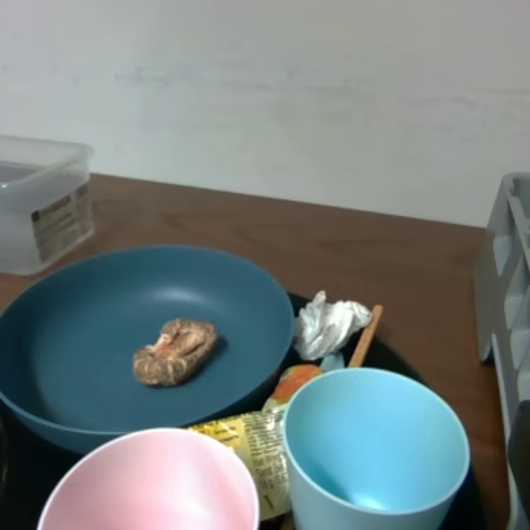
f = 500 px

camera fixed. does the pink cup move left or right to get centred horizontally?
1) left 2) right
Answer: 2) right
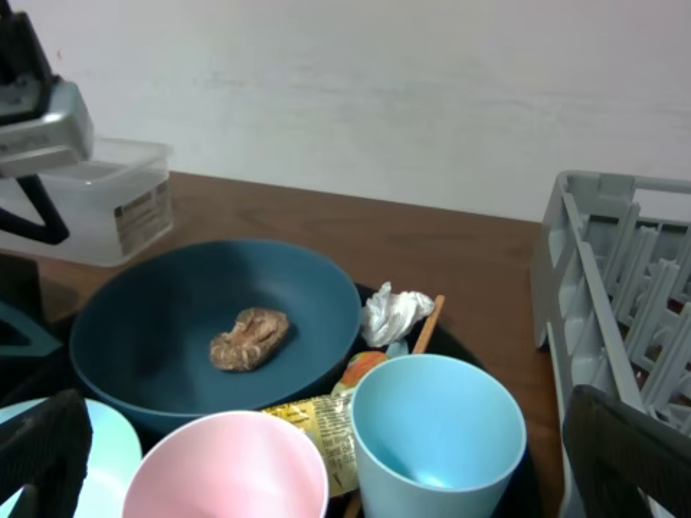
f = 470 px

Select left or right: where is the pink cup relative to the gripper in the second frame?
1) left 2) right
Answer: 1) left
